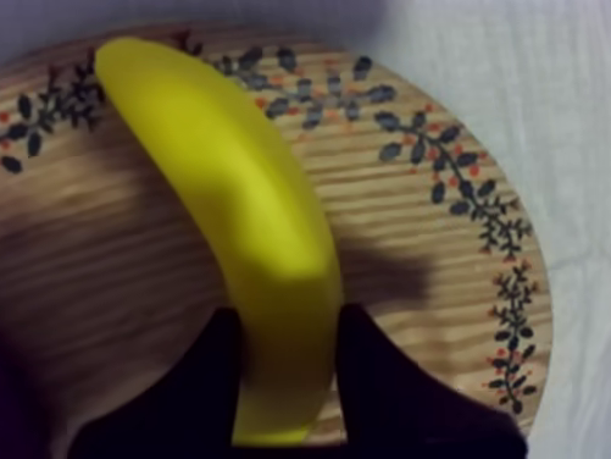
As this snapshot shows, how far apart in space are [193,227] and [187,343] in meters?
0.047

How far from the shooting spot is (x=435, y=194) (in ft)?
0.548

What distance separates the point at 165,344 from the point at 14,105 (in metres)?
0.104

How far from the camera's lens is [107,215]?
0.152m

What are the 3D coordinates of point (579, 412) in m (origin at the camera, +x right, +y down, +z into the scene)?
(0.168, 0.110, 0.236)

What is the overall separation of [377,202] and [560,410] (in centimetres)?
18.2

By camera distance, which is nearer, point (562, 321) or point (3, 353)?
point (3, 353)

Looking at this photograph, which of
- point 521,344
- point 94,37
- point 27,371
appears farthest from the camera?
point 521,344

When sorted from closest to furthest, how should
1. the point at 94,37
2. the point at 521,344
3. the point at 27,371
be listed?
1. the point at 94,37
2. the point at 27,371
3. the point at 521,344

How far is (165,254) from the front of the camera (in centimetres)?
15.9

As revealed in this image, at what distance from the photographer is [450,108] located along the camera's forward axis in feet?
0.572

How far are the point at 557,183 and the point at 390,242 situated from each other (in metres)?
0.094

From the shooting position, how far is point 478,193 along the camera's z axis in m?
0.169

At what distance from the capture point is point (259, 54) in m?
0.140

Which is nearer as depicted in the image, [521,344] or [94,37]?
[94,37]

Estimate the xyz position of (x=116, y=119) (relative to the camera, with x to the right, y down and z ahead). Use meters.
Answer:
(-0.060, -0.036, 0.140)

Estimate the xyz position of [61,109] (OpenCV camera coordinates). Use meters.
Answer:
(-0.079, -0.039, 0.135)

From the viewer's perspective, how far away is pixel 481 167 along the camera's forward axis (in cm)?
16.6

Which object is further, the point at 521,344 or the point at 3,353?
the point at 521,344

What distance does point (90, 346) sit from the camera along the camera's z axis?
0.165 m

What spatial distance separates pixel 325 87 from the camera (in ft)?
0.482

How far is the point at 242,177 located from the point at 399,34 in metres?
0.092

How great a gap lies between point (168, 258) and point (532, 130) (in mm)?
160
